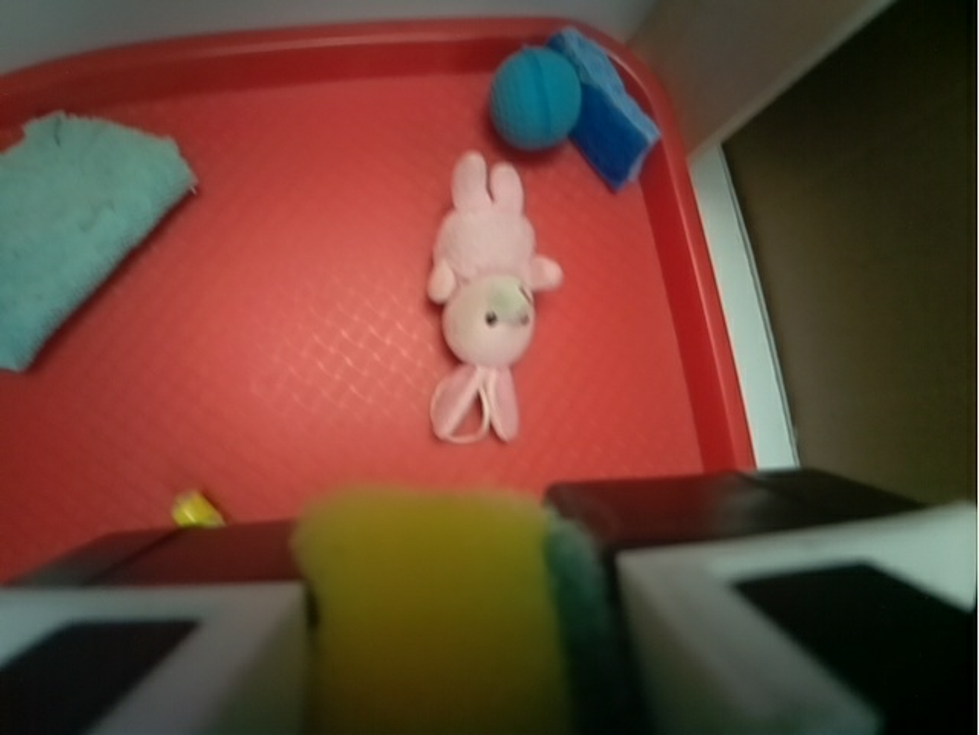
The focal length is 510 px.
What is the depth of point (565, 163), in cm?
26.1
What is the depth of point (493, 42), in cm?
24.7
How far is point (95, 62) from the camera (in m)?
0.218
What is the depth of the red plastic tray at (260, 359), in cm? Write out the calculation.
True span ≈ 29.6 cm
Edges: (80, 309), (697, 218)
Apparent span = sqrt((697 - 80)^2 + (309 - 218)^2) = 624 px
Distance from the camera = focal length * true span / apparent span = 510 * 29.6 / 624 = 24.2 cm
